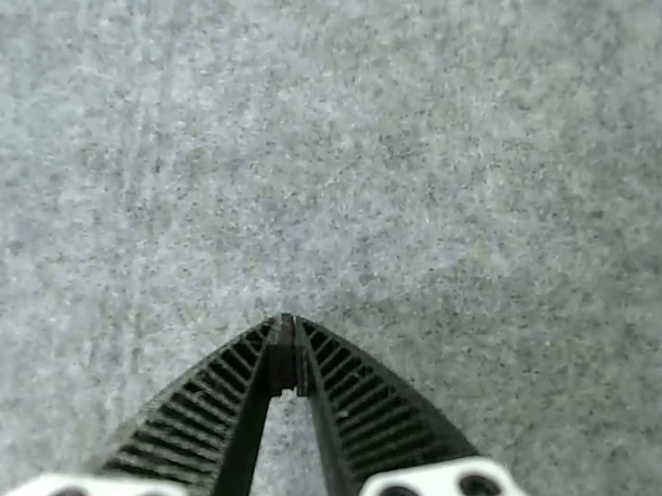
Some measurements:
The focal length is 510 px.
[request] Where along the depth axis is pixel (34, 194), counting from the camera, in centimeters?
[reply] Estimated at 12.5 cm.
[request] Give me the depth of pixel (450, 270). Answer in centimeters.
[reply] That's 11.1 cm.
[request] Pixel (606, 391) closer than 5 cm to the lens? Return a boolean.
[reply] False
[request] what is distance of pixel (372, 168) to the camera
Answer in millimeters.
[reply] The depth is 114 mm.
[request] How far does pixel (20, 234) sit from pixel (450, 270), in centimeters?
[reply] 10.4 cm or so.
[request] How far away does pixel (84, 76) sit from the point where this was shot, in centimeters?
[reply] Depth: 12.5 cm.
